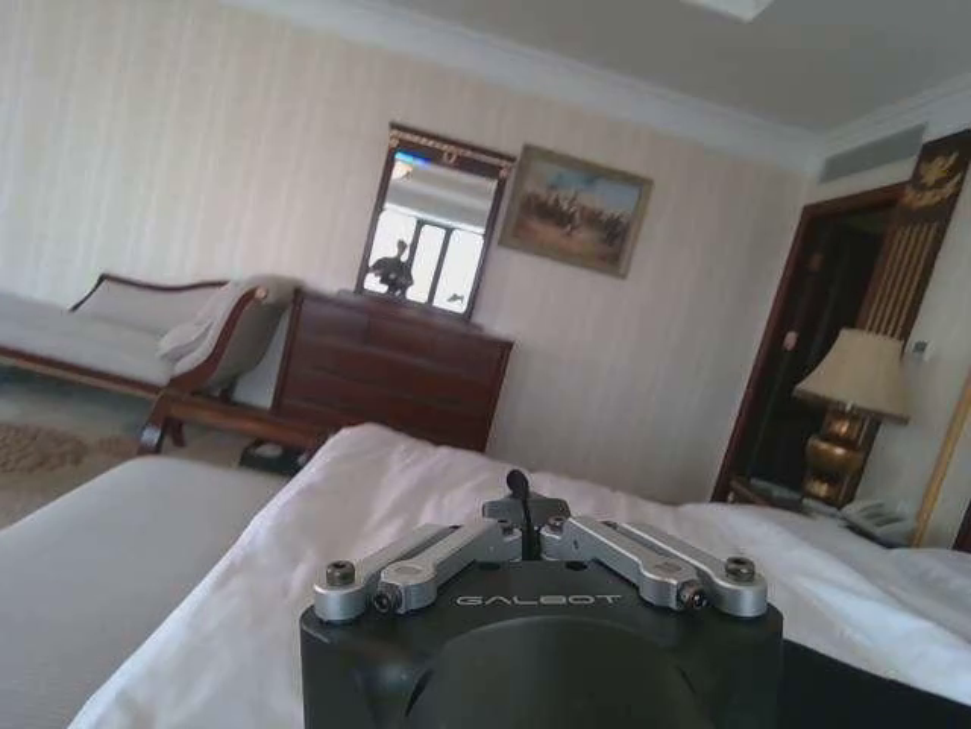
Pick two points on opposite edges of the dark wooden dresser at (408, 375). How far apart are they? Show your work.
Physical size ~ 113.0 cm
Edges: (284, 349), (497, 394)
Size in the image = sqrt((497 - 284)**2 + (394 - 349)**2) = 218 px
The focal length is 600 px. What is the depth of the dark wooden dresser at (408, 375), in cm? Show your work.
Depth = focal length * physical size / size in the image = 600 * 113.0 / 218 = 311.0 cm
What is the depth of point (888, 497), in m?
2.442
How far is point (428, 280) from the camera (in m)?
3.517
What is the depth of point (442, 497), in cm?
127.8
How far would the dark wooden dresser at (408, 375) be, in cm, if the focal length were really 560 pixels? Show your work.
Depth = focal length * physical size / size in the image = 560 * 113.0 / 218 = 290.3 cm
